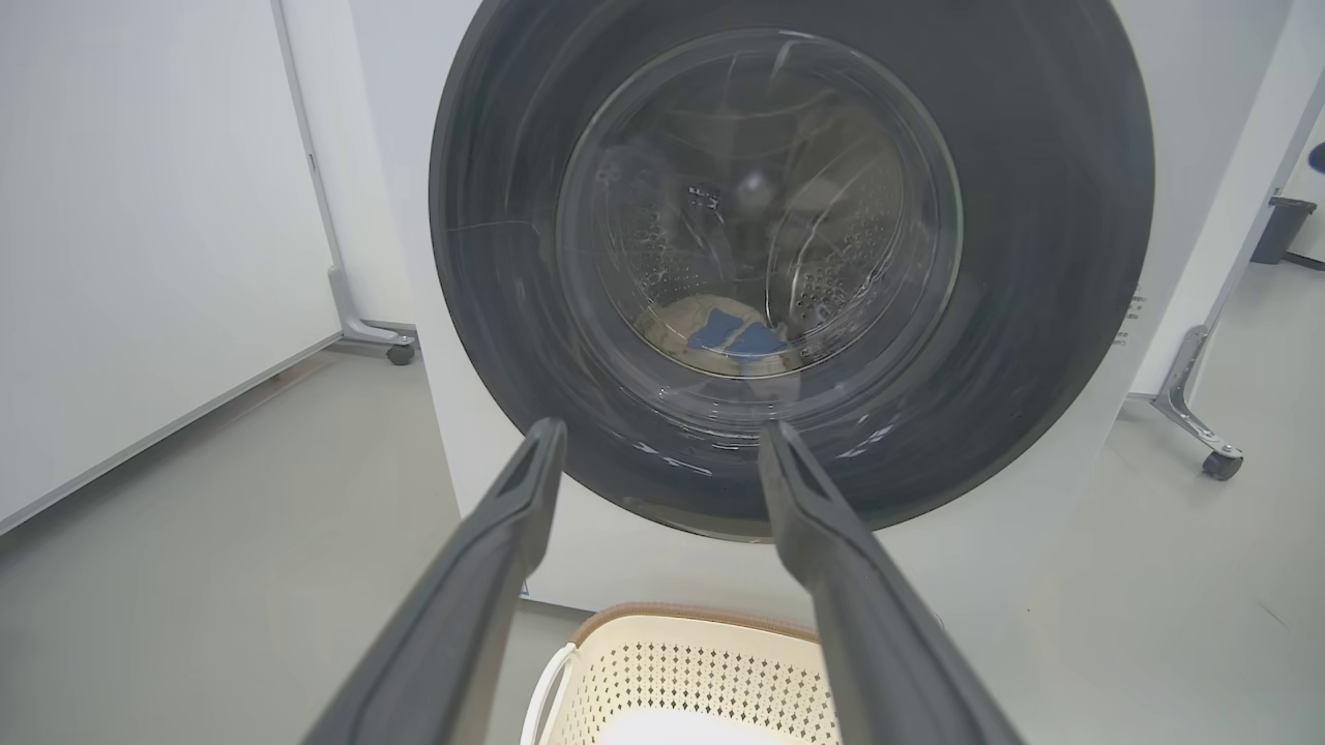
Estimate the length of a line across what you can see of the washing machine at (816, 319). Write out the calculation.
Real span ≈ 56.8 cm
Endpoints: (418, 319), (1156, 319)
Span in the image = 1156 − 418 = 738 px
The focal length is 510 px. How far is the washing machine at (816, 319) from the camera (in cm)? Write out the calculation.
Depth = focal length × real span / span in the image = 510 × 56.8 / 738 = 39.3 cm
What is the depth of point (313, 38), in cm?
96.3
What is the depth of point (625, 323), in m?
0.451
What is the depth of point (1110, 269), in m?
0.287
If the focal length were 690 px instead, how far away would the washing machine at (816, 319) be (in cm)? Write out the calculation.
Depth = focal length × real span / span in the image = 690 × 56.8 / 738 = 53.1 cm
